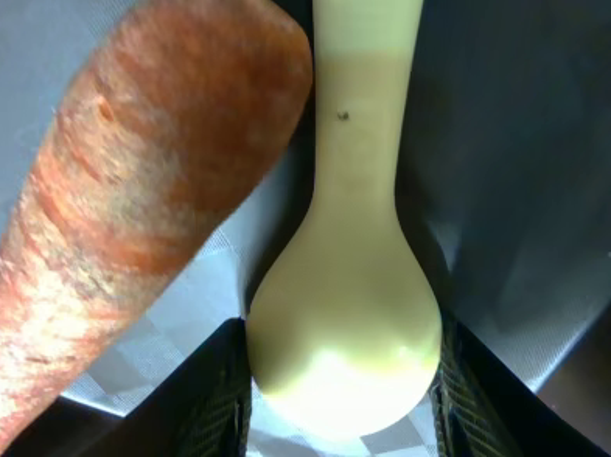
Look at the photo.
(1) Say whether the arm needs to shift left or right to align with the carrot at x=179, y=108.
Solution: Left.
